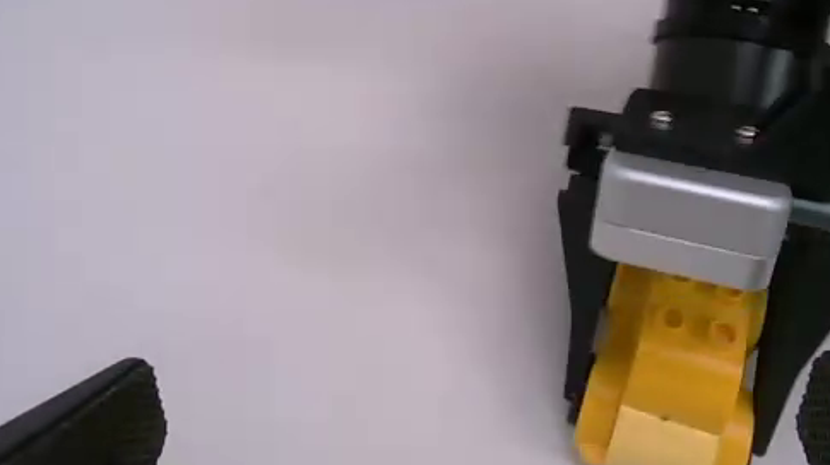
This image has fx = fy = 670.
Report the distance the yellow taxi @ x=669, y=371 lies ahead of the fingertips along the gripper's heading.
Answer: About 92 millimetres.
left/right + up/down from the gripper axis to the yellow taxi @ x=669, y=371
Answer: The in-plane displacement from the gripper axis to the yellow taxi @ x=669, y=371 amounts to 61 millimetres to the right and 86 millimetres down.
